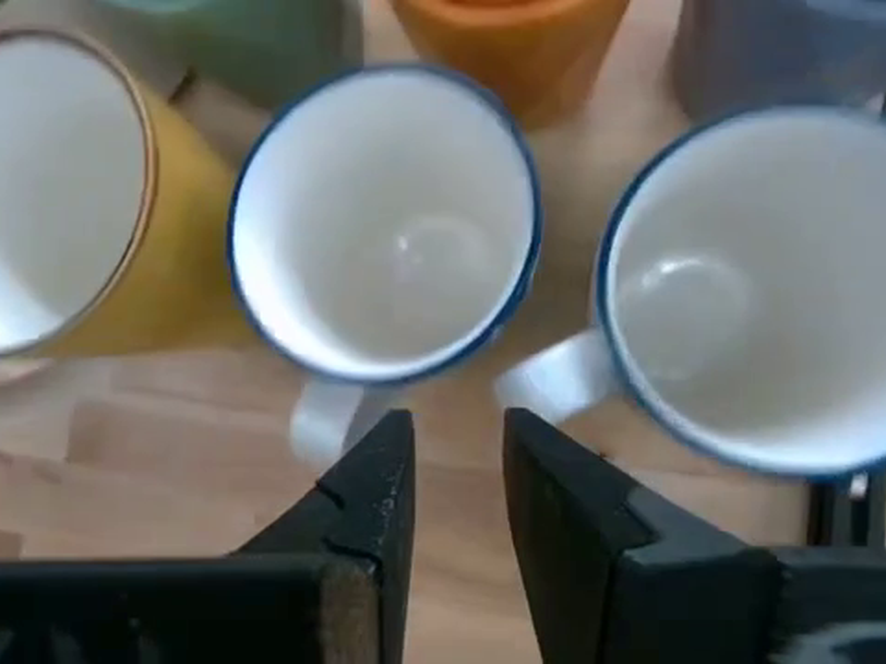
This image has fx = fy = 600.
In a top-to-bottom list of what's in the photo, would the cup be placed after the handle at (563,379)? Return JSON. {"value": "no"}
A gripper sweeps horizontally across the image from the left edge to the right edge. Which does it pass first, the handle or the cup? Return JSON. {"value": "the cup"}
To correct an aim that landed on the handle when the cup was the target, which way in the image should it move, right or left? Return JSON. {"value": "left"}
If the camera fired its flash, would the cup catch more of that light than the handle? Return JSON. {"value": "no"}
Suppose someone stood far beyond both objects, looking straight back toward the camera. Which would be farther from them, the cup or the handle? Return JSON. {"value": "the handle"}
